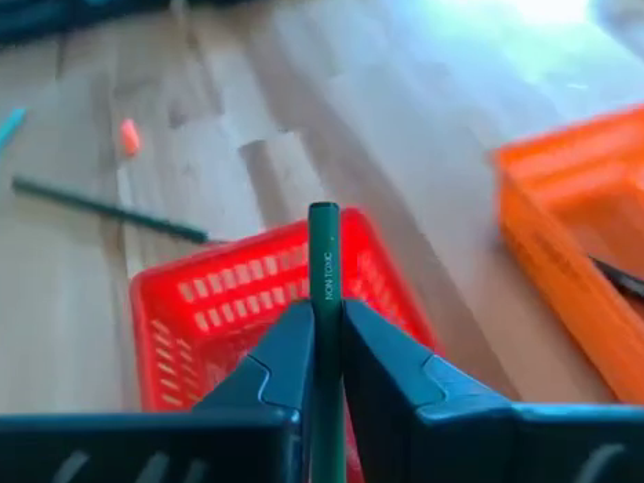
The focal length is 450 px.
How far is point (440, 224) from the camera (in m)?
0.27
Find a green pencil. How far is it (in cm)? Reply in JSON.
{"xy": [324, 215], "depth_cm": 10.7}
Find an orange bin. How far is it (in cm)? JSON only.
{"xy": [608, 185], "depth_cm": 26.2}
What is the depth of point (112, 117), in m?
0.35
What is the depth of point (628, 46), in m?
0.35
